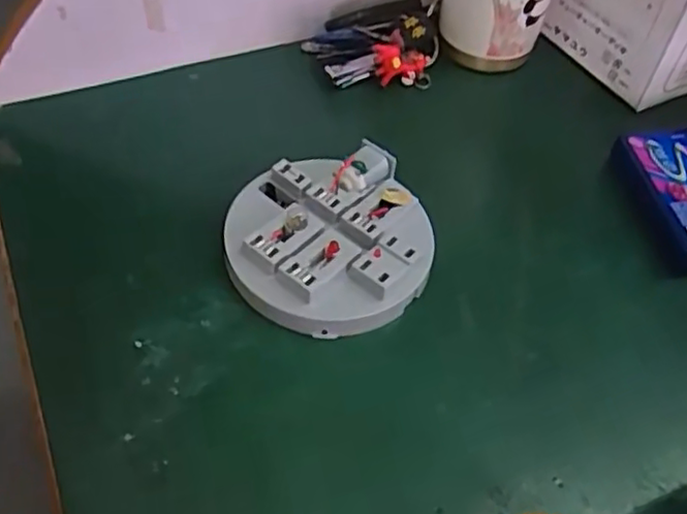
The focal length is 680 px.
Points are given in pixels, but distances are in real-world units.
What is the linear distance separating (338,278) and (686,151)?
22.3 centimetres

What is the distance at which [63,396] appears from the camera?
0.293m

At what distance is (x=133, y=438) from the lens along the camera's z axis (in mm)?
283

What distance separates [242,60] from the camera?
453mm

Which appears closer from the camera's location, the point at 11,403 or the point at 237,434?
the point at 237,434

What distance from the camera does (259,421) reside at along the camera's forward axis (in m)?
0.287

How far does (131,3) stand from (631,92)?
317 mm

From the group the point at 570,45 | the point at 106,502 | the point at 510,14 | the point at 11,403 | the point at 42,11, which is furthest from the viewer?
the point at 11,403

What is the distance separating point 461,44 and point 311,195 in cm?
17.6

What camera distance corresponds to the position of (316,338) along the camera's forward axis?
31.7cm

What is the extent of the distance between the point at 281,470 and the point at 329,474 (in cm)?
2.0

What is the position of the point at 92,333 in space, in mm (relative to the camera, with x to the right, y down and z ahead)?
(-117, 36, 315)

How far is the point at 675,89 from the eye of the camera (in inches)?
17.65

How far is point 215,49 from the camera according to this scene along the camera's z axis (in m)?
0.461

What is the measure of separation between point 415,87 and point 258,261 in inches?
7.46

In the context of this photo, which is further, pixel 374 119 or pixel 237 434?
pixel 374 119

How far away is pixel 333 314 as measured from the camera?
0.313m

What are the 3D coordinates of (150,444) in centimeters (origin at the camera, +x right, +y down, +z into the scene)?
(-8.0, 7.8, 28.2)

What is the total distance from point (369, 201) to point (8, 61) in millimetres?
221

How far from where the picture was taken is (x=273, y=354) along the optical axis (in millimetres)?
307

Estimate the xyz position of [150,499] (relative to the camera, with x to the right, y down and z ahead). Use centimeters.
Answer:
(-7.8, 9.7, 27.3)

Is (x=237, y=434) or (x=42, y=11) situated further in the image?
(x=42, y=11)

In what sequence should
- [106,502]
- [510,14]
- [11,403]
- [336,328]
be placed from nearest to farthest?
[106,502]
[336,328]
[510,14]
[11,403]
